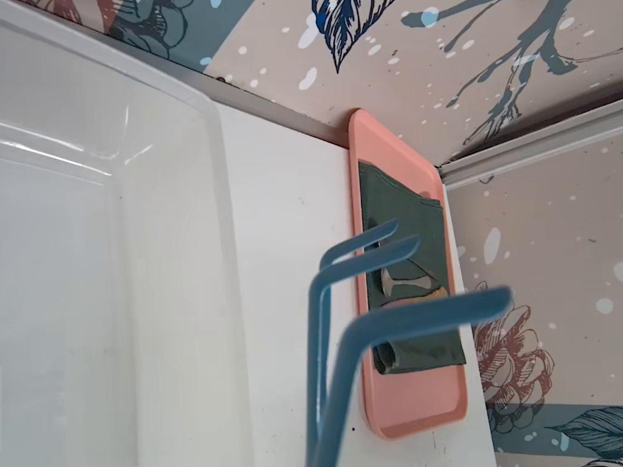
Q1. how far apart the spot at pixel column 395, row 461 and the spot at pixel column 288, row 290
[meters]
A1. ~0.239 metres

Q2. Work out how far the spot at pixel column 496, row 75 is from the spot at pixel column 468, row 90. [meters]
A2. ~0.038 metres

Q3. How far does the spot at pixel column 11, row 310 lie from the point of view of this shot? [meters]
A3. ~0.207 metres

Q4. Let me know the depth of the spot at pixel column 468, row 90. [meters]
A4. ~0.588 metres

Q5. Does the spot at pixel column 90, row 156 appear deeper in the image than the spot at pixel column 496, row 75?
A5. No

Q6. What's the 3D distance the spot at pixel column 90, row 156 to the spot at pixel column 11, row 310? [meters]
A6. ~0.100 metres

